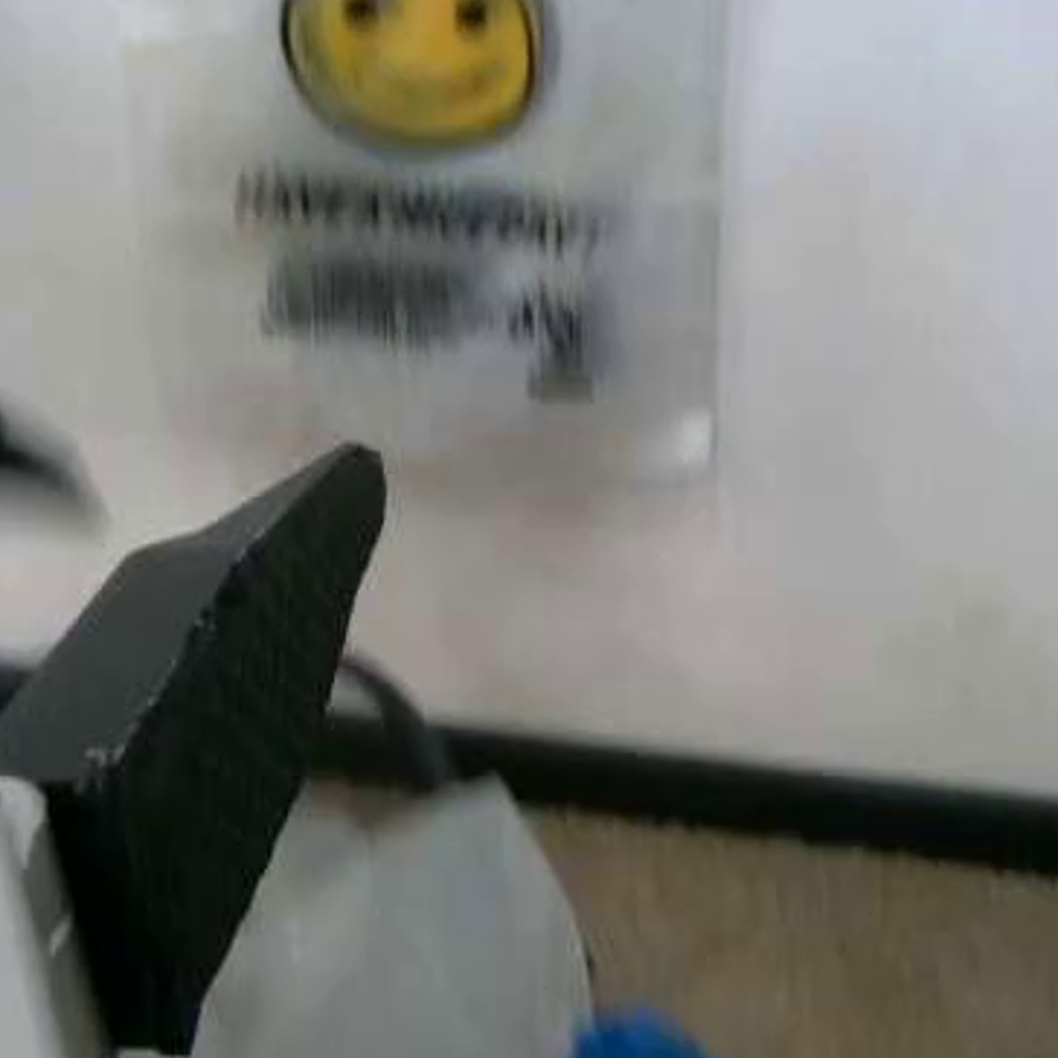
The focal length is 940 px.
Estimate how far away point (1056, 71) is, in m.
0.465
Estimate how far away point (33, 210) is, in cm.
55.5
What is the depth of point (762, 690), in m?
0.618
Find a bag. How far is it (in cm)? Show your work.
Location: (425, 103)
Endpoints: (135, 113), (719, 113)
Size in the image = 719 - 135 = 584 px
Physical size ≈ 30.9 cm
Distance = focal length * physical size / size in the image = 940 * 30.9 / 584 = 49.7 cm
